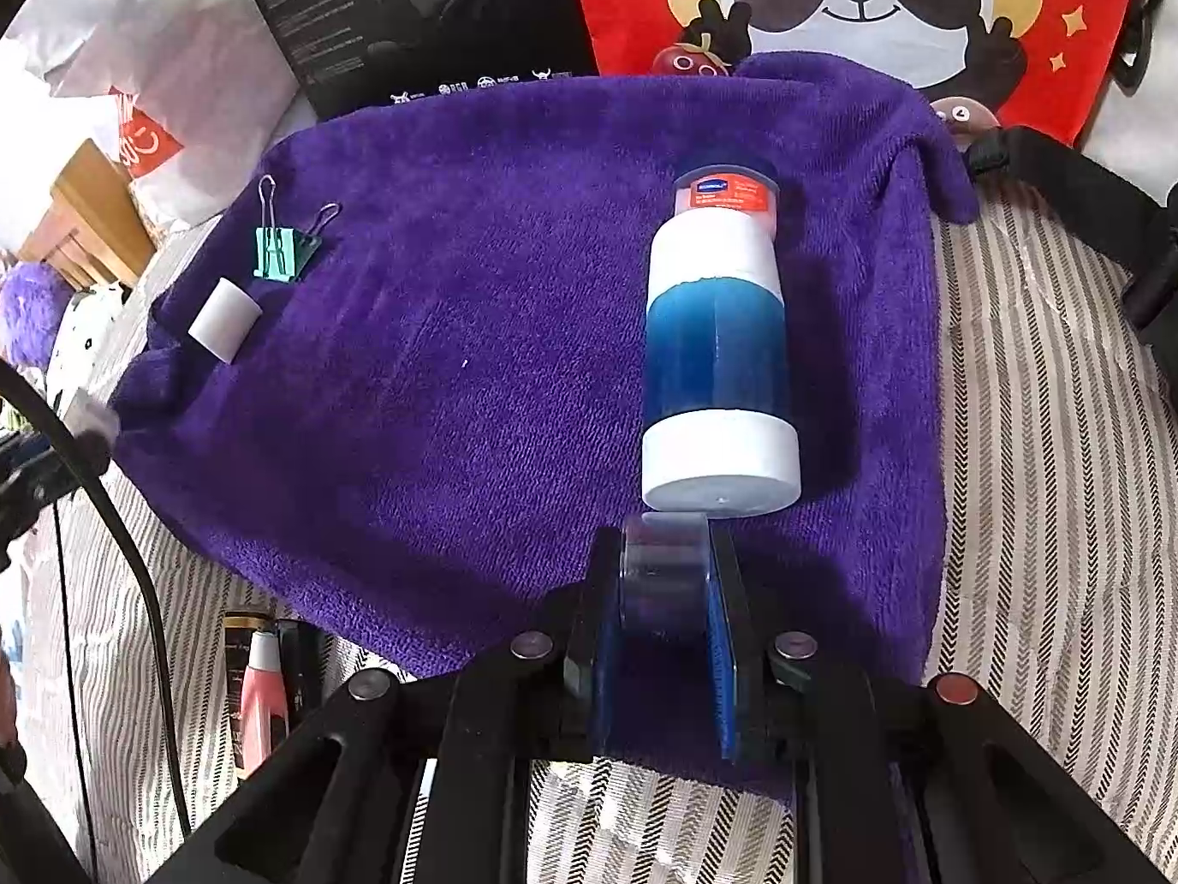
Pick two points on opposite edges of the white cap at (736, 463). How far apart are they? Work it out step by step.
Actual size ≈ 3.3 cm
Endpoints: (642, 463), (799, 463)
Apparent size = 799 - 642 = 157 px
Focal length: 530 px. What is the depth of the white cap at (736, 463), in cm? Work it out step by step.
Depth = focal length * actual size / apparent size = 530 * 3.3 / 157 = 11.1 cm
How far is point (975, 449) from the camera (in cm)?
13.4
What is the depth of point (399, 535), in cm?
14.0
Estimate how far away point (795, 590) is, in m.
0.120
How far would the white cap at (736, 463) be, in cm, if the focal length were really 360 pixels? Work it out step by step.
Depth = focal length * actual size / apparent size = 360 * 3.3 / 157 = 7.6 cm
